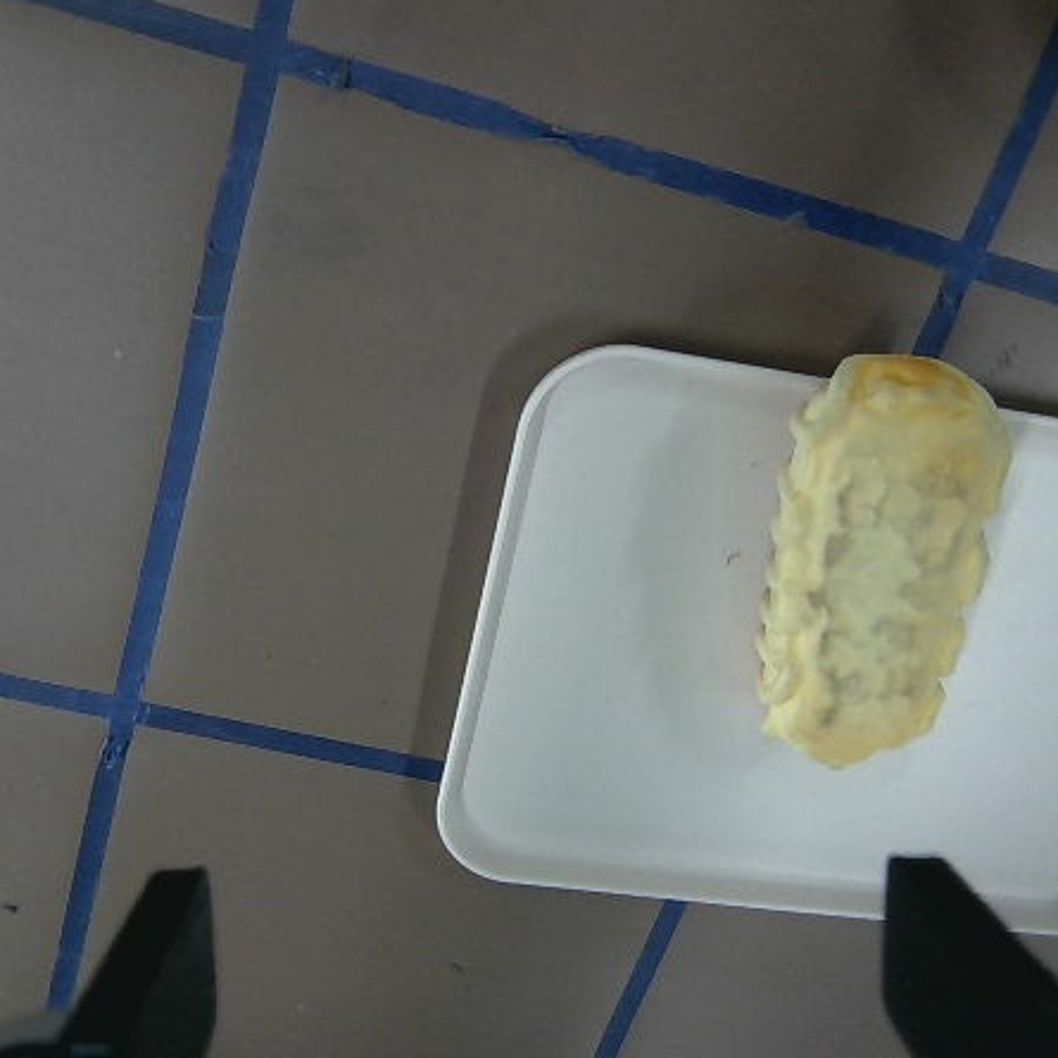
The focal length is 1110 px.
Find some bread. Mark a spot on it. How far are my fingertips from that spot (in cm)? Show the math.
Where the fingertips would meet: pixel (540, 885), depth ≈ 16.0 cm
Bread: pixel (890, 486), depth ≈ 33.9 cm
Ahead = object depth - fingertip depth = 33.9 - 16.0 = 17.9 cm
Right of the fingertips ≈ 12.1 cm
Down from the fingertips ≈ -5.8 cm
Total distance = √(ahead² + right² + down²) = √(17.9² + 12.1² + (-5.8)²) = 22.4 cm
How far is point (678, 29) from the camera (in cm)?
33.4
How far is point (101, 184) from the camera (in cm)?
33.9
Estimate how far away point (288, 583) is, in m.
0.393
